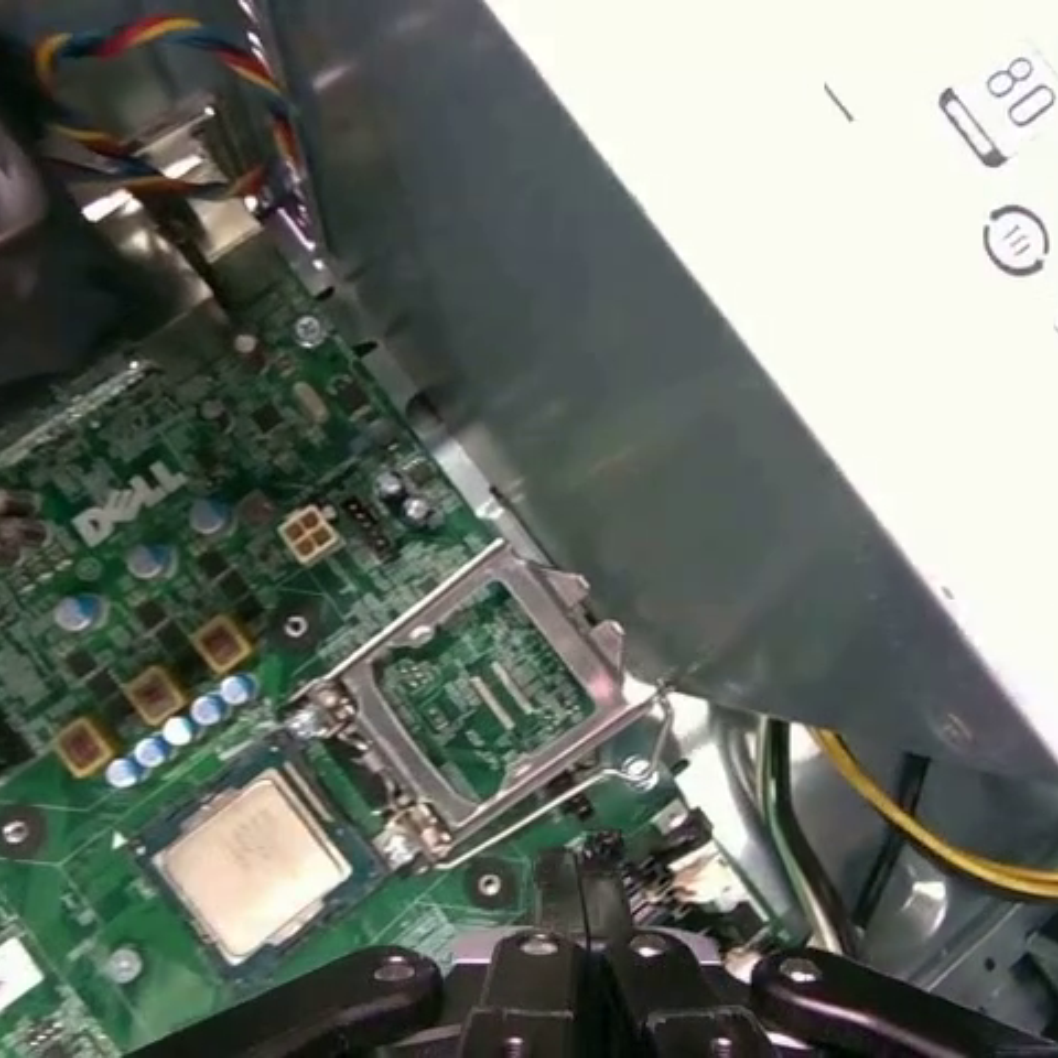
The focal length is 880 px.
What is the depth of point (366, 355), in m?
0.221
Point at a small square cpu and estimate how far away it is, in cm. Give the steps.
Position in the image: (250, 860)
Edges: (187, 911), (320, 821)
Size in the image = sqrt((320 - 187)**2 + (911 - 821)**2) = 161 px
True size ~ 3.4 cm
Distance = focal length * true size / size in the image = 880 * 3.4 / 161 = 18.6 cm
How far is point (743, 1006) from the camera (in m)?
0.093
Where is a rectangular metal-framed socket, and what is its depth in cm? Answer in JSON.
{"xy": [483, 702], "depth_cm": 20.7}
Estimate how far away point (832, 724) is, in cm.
11.6
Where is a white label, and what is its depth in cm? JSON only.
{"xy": [856, 333], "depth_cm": 7.4}
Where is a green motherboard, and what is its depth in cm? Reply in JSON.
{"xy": [18, 664], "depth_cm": 19.5}
